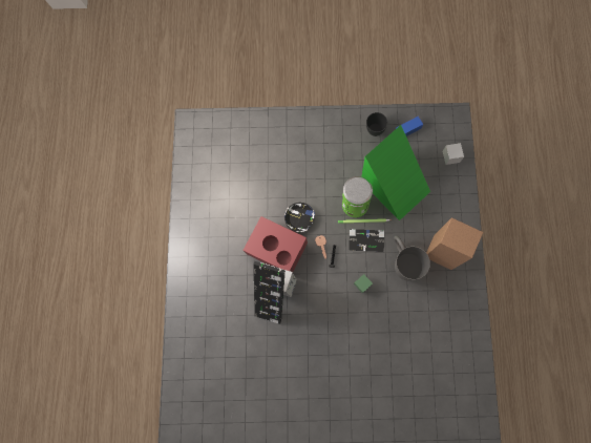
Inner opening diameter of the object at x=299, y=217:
7.2 cm
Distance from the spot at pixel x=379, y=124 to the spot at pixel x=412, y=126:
8.4 cm
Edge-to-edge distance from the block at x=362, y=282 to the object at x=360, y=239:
6.1 cm
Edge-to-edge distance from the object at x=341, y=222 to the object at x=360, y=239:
1.5 cm
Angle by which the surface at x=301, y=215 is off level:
1 deg
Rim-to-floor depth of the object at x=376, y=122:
4.0 cm
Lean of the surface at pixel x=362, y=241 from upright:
90 deg
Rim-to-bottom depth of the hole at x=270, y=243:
3.1 cm
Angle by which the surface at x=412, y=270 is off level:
0 deg
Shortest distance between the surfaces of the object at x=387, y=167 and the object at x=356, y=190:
2.0 cm
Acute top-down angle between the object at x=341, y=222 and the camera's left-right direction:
1 deg
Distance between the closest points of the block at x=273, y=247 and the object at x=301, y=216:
0.9 cm
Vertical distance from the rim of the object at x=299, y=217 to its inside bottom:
1.1 cm
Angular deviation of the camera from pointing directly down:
16 deg
